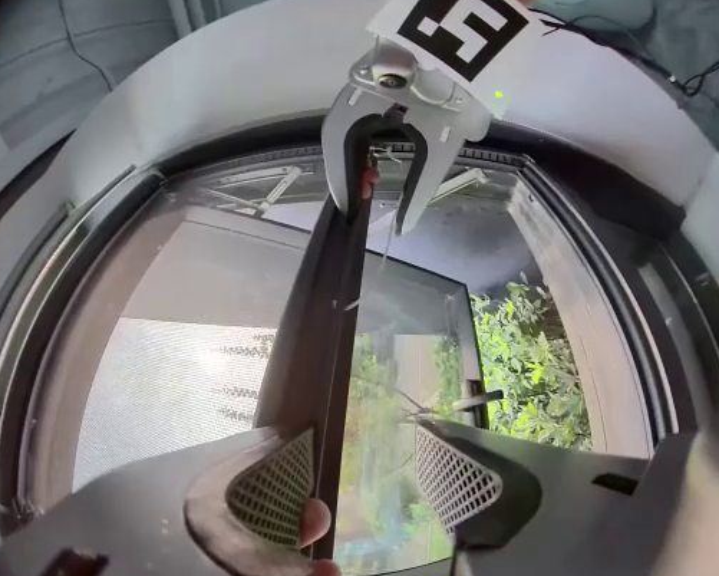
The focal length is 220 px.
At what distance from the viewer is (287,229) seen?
47.9 centimetres

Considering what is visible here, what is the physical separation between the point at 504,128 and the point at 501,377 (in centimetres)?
57.8

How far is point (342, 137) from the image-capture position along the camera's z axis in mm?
154

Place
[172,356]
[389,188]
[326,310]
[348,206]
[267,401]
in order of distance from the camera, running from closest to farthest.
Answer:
1. [267,401]
2. [326,310]
3. [348,206]
4. [172,356]
5. [389,188]

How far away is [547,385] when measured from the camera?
344 millimetres

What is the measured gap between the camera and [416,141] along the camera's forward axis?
5.97 inches

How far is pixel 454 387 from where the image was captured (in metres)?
0.439

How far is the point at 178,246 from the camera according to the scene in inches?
16.38

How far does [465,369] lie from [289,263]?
1.582 ft

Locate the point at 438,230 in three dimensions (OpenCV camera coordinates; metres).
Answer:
(0.191, -0.144, 0.510)

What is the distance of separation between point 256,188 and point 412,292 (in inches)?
17.45

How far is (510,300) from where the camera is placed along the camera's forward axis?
517 mm

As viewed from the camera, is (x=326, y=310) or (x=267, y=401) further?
(x=326, y=310)

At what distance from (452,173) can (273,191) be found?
1.174 ft

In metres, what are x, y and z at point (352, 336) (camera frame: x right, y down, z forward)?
(-0.004, 0.029, 0.127)

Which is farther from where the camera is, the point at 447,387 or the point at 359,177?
the point at 447,387

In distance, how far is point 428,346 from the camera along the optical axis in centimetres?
48.3
